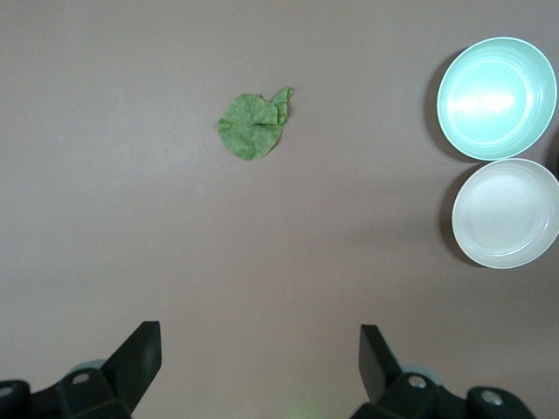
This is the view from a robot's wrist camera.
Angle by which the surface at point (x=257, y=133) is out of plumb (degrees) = 77
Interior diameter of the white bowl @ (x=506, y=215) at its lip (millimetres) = 183
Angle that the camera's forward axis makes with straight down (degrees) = 9
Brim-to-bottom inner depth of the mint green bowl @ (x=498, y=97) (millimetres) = 16
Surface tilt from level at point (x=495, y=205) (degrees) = 0
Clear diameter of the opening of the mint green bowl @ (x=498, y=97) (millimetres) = 185
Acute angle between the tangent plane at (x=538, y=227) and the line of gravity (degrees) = 70
